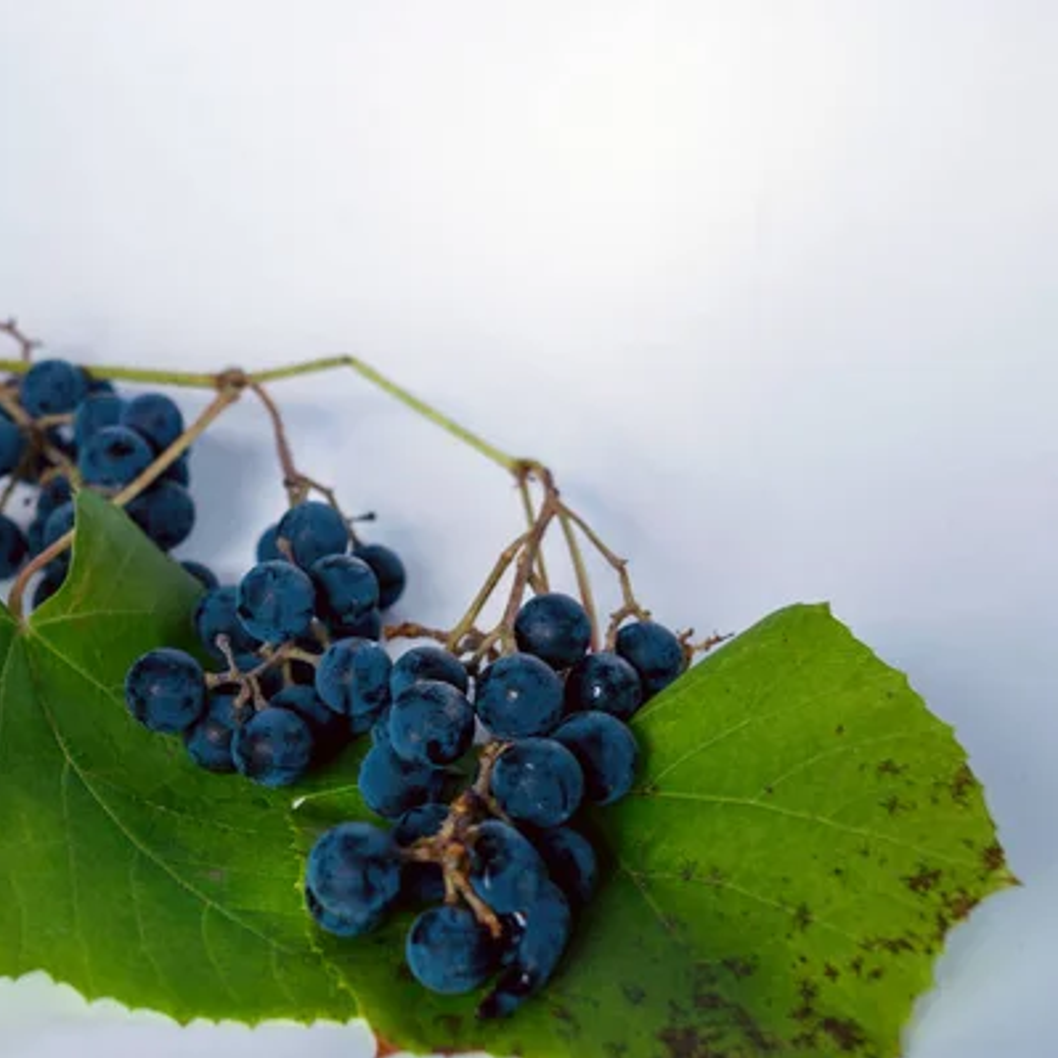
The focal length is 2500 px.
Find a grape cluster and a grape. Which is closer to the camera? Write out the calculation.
Grape cluster: pixel (46, 462), depth ~ 46.9 cm
Grape: pixel (353, 876), depth ~ 33.6 cm
Depths: 33.6 < 46.9
Closer to the camera: grape
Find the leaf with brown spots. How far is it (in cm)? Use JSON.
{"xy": [746, 897], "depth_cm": 34.0}
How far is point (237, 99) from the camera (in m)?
0.548
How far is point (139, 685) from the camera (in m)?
0.376
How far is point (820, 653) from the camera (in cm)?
35.3
